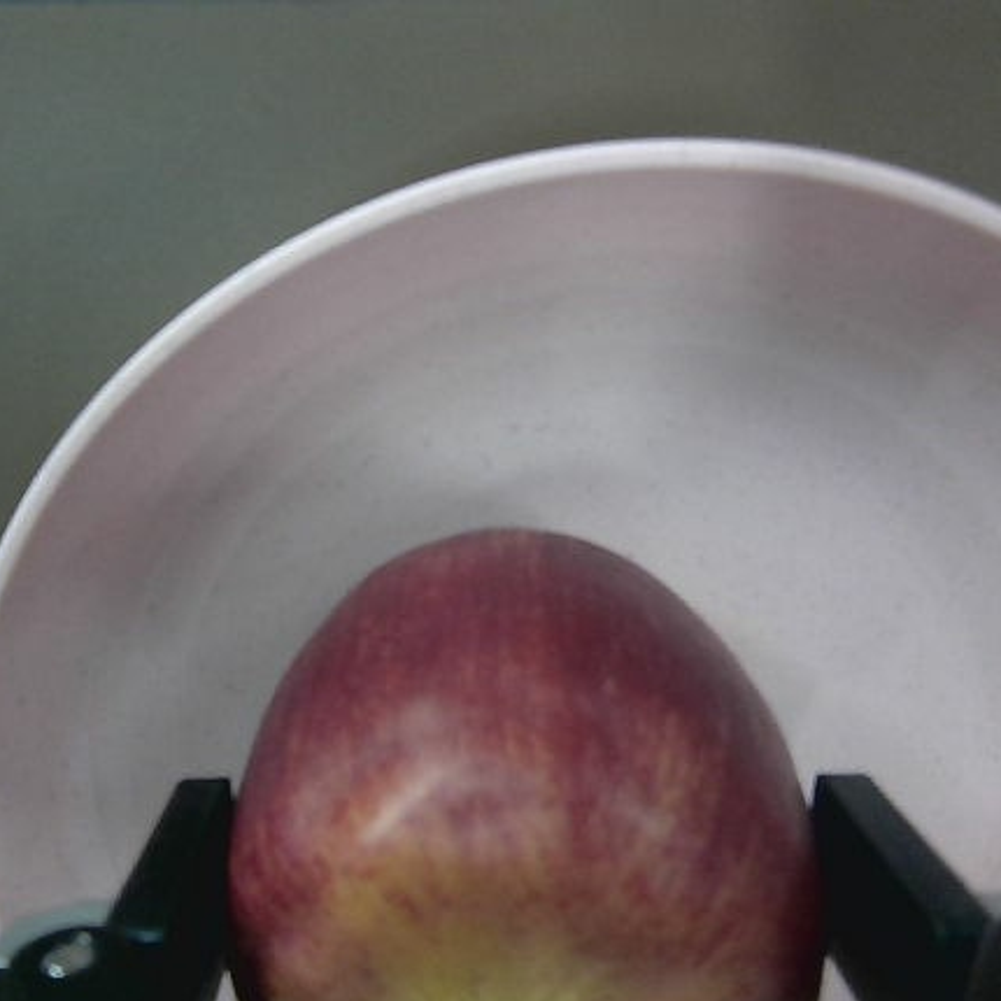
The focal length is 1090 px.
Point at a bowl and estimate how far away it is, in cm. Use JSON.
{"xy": [813, 382], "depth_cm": 15.1}
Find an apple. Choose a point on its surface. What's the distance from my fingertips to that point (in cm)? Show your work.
Where the fingertips would meet: at (520, 819), depth: about 15.9 cm
Apple: at (524, 862), depth: about 10.4 cm
Ahead = object depth - fingertip depth = 10.4 - 15.9 = -5.5 cm
Right of the fingertips: about -0.4 cm
Down from the fingertips: about -0.9 cm
Distance = sqrt(ahead^2 + right^2 + down^2) = sqrt((-5.5)^2 + (-0.4)^2 + (-0.9)^2) = 5.6 cm
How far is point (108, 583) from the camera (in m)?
0.150
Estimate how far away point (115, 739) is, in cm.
16.4
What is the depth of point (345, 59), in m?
0.144
